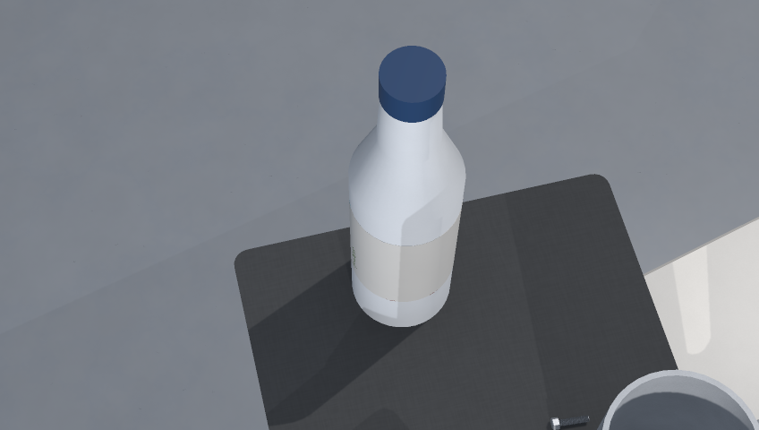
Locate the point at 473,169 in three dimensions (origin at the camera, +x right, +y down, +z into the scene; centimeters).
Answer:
(11.2, -5.4, 147.5)

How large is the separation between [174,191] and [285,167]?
0.444 feet

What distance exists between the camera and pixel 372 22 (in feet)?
5.144

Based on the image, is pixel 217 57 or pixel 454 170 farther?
pixel 217 57

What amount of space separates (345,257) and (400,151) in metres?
0.192

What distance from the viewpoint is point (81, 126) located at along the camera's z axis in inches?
58.96

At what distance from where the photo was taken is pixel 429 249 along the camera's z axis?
646 mm

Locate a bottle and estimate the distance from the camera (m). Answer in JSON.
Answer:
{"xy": [405, 195], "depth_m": 0.601}

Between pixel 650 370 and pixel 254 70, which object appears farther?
pixel 254 70

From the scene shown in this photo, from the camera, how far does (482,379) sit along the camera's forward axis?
72.5cm

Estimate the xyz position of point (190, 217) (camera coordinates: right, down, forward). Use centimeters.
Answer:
(-22.2, 0.3, 144.4)

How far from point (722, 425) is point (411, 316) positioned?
18.8 cm

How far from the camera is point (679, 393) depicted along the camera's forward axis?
63.8 centimetres

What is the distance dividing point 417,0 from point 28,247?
574 millimetres

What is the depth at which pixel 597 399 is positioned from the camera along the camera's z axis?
2.361ft

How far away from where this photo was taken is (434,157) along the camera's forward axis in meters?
0.590

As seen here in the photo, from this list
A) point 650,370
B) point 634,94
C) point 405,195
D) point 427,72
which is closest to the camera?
point 427,72

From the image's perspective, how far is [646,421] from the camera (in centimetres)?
68.5
